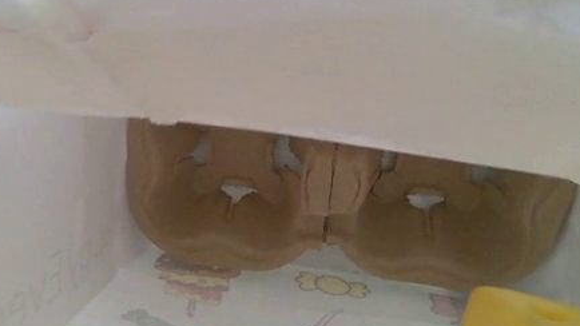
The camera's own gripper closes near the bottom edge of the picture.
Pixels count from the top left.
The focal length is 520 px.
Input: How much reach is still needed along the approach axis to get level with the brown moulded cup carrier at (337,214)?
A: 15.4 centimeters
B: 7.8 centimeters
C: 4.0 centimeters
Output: A: 15.4 centimeters
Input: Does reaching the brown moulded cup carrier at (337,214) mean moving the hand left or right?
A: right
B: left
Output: A: right
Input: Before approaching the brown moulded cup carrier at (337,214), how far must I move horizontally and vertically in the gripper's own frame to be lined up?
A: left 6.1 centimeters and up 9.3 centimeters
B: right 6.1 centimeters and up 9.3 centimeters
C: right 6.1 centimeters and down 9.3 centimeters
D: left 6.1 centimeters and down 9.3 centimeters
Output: C: right 6.1 centimeters and down 9.3 centimeters
